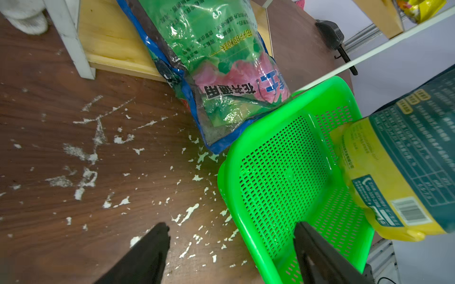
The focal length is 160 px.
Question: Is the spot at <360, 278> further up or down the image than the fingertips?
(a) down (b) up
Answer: a

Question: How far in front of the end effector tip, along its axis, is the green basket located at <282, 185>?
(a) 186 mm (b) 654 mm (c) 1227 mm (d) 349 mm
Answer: a

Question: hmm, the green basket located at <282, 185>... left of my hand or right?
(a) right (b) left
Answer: a

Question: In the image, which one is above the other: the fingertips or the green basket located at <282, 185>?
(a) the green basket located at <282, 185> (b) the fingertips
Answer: a

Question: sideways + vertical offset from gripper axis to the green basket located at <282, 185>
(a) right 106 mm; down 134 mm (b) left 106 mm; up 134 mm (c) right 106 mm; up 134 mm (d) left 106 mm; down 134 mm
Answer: a

